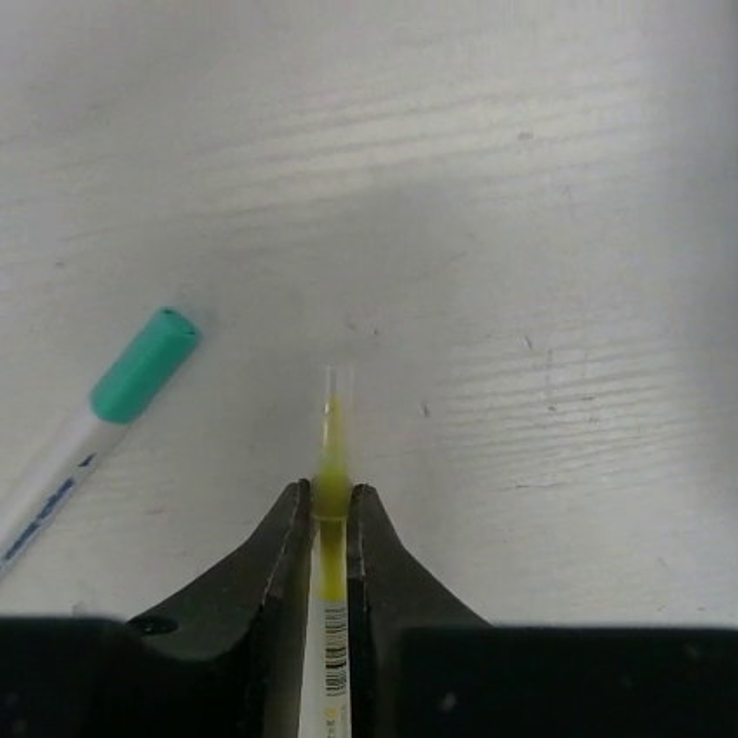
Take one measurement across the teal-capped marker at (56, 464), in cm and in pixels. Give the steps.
True size ≈ 1.3 cm
Edge pixels: (41, 452), (79, 484)
Size in the image = √((79 - 41)² + (484 - 452)²) = 50 px
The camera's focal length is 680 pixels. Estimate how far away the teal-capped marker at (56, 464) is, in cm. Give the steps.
Depth = focal length × true size / size in the image = 680 × 1.3 / 50 = 17.7 cm
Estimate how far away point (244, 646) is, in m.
0.07
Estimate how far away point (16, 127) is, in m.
0.16
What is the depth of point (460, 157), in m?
0.16
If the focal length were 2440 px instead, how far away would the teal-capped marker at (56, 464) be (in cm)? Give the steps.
Depth = focal length × true size / size in the image = 2440 × 1.3 / 50 = 63.4 cm
